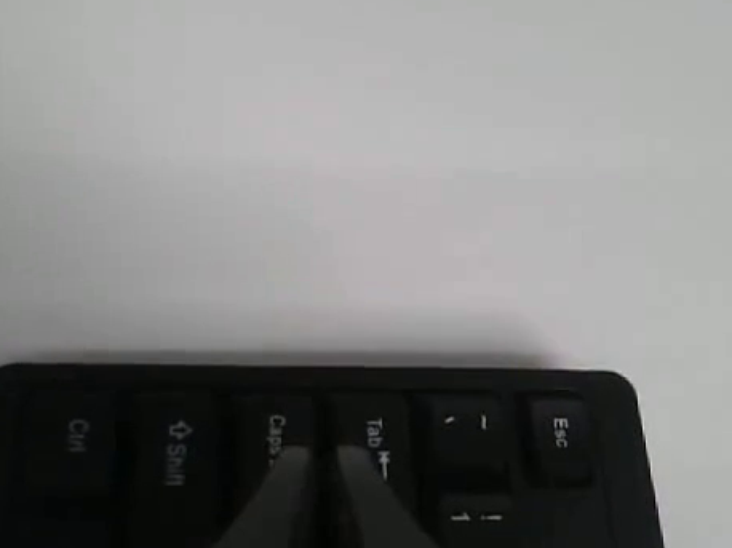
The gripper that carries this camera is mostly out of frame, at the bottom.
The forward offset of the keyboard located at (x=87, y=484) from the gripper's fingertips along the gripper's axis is 2 centimeters.
